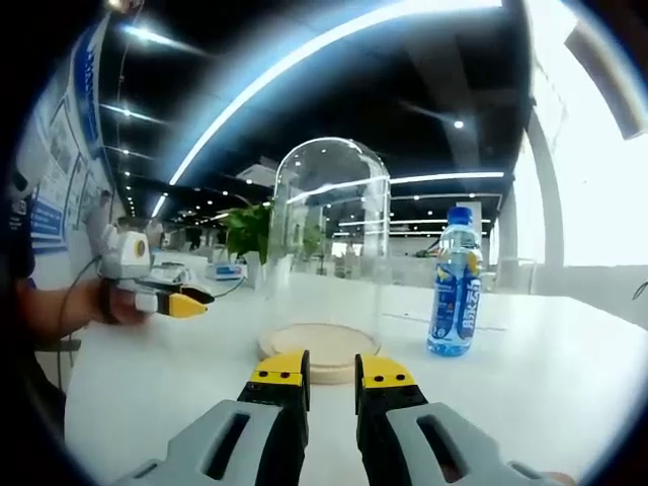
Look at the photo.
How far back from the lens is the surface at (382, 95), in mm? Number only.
2169
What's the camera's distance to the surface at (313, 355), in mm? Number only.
229
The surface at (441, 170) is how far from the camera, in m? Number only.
3.548
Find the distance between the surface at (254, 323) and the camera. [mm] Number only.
363
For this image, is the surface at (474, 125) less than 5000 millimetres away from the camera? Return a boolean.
True
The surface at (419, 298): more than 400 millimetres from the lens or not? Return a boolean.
True
